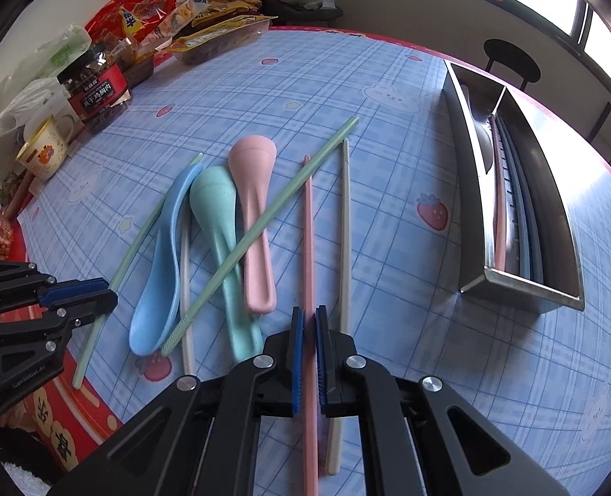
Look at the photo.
Question: please estimate depth for the beige chopstick at x=344, y=232
Use m. Round it. Number only.
Answer: 0.15

Question: Does the pink spoon at x=255, y=208 lie beyond 0.3 meters of the camera?
Answer: No.

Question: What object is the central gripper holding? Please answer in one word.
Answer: Chopstick

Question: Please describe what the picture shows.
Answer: Black robotic grippers reach over a table with a blue checked cloth, on which lie pastel spoons and chopsticks beside a metal box, with food packages in the background.

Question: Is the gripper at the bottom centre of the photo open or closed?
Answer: Closed on an object

